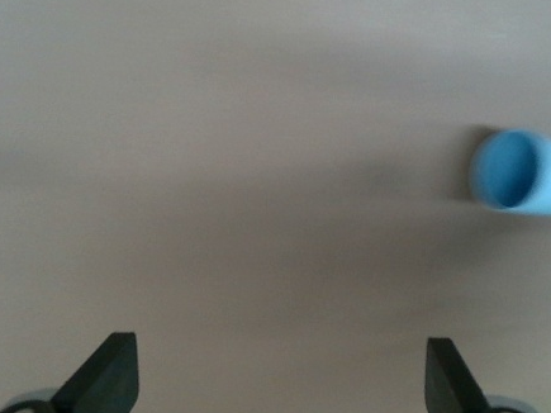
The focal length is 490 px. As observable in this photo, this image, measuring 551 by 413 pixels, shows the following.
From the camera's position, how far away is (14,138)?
366mm

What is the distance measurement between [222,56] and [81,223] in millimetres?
172

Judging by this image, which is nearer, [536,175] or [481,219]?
[536,175]

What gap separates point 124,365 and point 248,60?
287 millimetres

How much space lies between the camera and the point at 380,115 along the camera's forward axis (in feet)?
1.406

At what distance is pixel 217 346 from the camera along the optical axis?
0.473 metres

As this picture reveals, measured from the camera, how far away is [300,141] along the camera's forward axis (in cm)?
41.9

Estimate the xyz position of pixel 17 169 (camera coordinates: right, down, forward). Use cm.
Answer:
(-19.0, -2.8, 37.5)

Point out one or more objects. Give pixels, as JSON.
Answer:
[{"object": "cup", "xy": [536, 174]}]

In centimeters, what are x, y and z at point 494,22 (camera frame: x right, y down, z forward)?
(19.9, -16.7, 42.2)

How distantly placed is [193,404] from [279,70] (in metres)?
0.327

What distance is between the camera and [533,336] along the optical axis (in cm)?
57.9

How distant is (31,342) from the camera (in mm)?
427

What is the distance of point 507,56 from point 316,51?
0.624ft

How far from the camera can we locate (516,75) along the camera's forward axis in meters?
0.447

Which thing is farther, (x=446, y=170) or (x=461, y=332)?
(x=461, y=332)

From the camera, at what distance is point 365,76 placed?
0.412m

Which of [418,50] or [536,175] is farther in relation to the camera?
[536,175]
